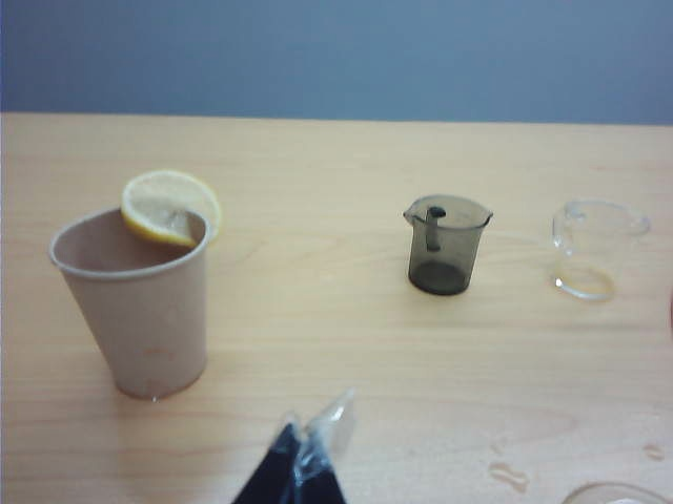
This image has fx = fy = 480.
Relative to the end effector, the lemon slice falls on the left.
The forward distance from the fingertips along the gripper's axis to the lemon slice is 188 millimeters.
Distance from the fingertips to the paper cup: 158 millimeters.
